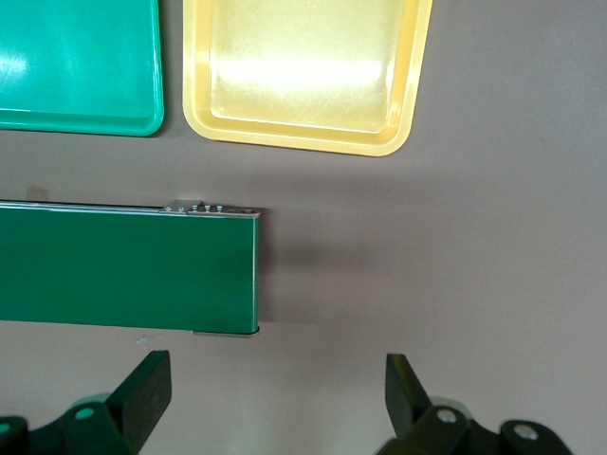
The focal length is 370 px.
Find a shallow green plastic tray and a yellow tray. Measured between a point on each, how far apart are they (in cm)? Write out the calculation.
Shallow green plastic tray: pixel (81, 71), depth ≈ 44.0 cm
Yellow tray: pixel (315, 75), depth ≈ 43.5 cm
Gap across the image ≈ 28.3 cm
Depth gap = 44.0 - 43.5 = 0.5 cm
Straight-line distance = √(gap across the image² + depth gap²) = √(28.3² + 0.5²) = 28.3 cm
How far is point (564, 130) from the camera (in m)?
0.446
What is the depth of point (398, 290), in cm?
51.3
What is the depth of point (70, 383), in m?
0.579
